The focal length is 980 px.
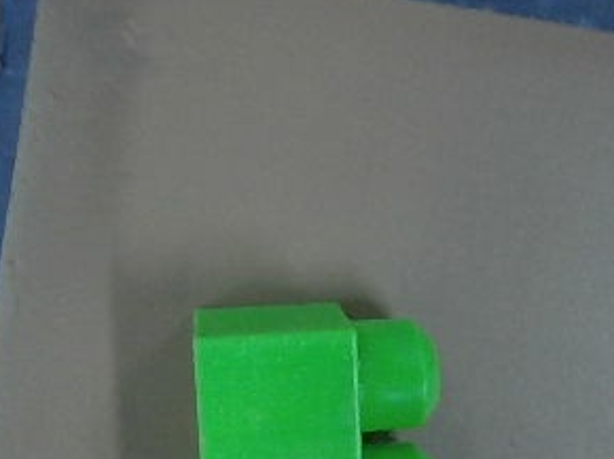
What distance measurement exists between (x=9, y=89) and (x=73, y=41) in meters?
0.020

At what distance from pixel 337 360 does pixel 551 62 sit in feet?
0.317

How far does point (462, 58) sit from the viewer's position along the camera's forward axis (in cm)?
25.2

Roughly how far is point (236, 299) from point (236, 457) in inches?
1.78

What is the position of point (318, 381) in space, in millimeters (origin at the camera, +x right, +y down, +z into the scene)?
(3, 34, 224)

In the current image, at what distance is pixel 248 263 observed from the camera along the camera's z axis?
25.3cm

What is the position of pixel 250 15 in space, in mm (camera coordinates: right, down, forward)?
(-14, -54, 244)

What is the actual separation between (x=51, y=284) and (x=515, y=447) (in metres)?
0.130

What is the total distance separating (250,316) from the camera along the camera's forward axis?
0.243 meters

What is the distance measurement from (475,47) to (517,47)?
0.036ft

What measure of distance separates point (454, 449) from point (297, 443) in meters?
0.059

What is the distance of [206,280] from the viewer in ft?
0.827

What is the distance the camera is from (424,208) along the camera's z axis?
0.840ft

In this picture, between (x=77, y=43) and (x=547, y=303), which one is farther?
(x=547, y=303)

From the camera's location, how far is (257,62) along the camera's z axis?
0.246 meters

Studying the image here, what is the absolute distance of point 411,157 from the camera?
0.833 ft

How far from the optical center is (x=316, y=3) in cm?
24.6

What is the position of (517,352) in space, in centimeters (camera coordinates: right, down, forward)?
(5.5, 3.2, 26.4)

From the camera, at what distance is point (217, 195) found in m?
0.249
